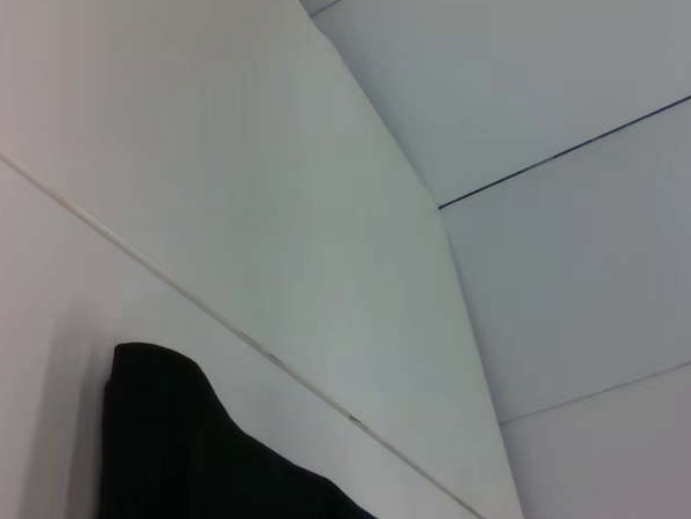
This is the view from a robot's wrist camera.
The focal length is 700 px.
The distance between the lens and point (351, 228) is 70 centimeters.
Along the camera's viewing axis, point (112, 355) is 31 centimeters out.
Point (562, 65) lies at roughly 104 centimeters from the camera.
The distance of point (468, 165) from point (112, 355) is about 93 centimeters.
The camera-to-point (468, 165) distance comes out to 116 centimeters.
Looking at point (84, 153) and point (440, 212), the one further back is point (440, 212).
